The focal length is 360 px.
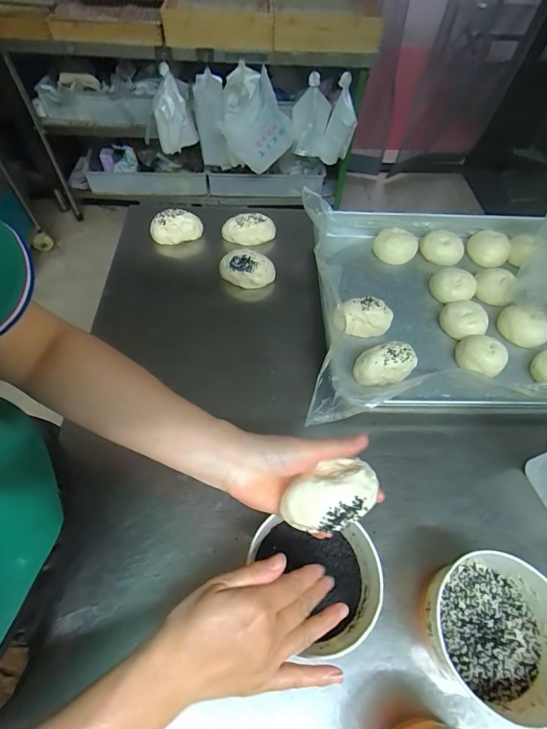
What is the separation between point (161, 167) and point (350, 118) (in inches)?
37.99

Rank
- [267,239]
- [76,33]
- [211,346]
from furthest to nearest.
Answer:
1. [76,33]
2. [267,239]
3. [211,346]

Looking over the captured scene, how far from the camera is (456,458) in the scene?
485mm

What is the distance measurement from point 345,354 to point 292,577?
325 millimetres

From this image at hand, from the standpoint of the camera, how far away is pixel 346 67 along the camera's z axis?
1.40 metres

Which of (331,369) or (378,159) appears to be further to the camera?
(378,159)

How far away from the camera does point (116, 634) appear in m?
0.37

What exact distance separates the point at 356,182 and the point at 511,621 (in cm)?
247.2

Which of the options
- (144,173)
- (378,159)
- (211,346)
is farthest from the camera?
(378,159)

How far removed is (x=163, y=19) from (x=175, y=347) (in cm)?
152.2

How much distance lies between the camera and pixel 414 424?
54.2cm

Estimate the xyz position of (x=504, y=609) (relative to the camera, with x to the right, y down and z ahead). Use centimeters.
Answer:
(24.2, 25.6, 38.1)

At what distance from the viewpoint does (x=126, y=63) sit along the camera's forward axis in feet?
5.04

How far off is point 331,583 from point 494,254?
62.5 cm

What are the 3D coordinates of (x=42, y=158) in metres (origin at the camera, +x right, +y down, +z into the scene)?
(-1.099, -0.976, 1.728)

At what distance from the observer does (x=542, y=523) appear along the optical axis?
0.46 metres

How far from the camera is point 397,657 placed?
0.37m

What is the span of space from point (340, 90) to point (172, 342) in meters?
1.44

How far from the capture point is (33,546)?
0.26 meters

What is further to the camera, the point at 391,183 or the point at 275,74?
the point at 391,183

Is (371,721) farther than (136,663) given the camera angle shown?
Yes

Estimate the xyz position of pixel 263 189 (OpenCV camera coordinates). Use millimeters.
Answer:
(-50, -896, 1861)

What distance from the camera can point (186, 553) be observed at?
416 millimetres
